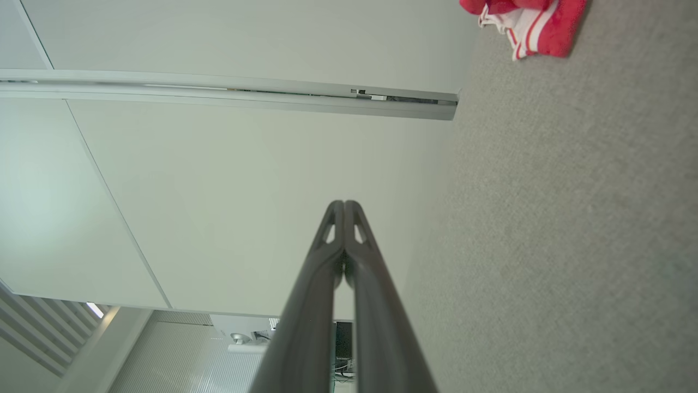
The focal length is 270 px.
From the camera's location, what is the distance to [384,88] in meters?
0.619

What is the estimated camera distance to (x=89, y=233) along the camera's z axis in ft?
2.992

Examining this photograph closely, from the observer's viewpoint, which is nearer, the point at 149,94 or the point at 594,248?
the point at 594,248

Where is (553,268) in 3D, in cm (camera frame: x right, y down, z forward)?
(13.4, 4.9, 16.8)

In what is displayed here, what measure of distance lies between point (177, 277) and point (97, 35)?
84.5 centimetres

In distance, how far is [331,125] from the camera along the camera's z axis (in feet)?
2.178

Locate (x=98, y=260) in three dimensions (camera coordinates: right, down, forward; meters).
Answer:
(-0.959, 0.258, 0.994)

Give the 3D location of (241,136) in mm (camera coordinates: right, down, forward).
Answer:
(-272, -147, 688)

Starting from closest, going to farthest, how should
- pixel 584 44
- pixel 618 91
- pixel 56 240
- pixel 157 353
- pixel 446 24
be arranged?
pixel 618 91 < pixel 584 44 < pixel 446 24 < pixel 56 240 < pixel 157 353

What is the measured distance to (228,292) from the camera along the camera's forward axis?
43.09 inches

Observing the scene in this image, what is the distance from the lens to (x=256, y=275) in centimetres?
103.1

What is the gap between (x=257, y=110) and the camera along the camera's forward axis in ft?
2.128

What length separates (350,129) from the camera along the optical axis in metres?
0.669

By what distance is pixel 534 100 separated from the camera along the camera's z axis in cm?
19.5

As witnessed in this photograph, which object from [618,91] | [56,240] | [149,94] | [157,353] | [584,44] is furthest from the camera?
[157,353]

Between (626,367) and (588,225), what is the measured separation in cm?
7.2

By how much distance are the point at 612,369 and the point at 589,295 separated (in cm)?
3.7

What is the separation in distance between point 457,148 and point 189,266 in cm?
104.8

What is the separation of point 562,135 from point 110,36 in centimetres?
82.3

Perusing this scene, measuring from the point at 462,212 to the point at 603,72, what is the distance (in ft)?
0.599

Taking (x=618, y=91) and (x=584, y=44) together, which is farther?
(x=584, y=44)

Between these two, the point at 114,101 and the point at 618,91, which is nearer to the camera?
the point at 618,91

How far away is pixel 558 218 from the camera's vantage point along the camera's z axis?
0.166 meters
